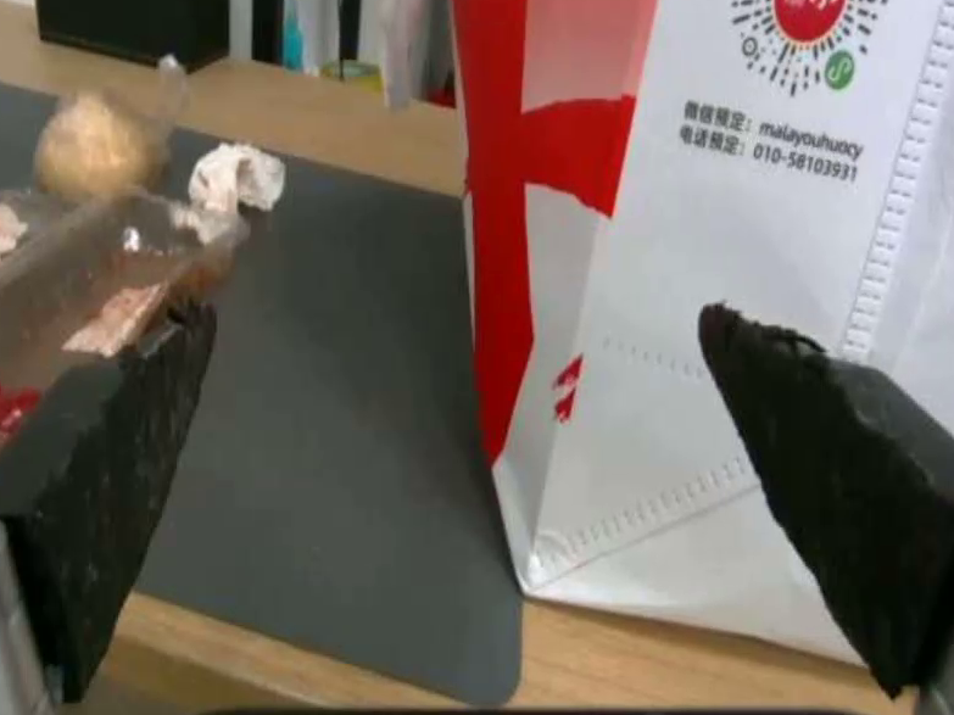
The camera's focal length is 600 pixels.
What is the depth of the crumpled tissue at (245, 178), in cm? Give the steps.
True size ≈ 7.5 cm
Edges: (191, 174), (283, 182)
Size in the image = √((283 − 191)² + (182 − 174)²) = 92 px
Distance from the camera = focal length × true size / size in the image = 600 × 7.5 / 92 = 48.9 cm
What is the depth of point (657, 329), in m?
0.22
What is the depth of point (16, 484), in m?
0.08
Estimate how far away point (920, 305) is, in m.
0.20
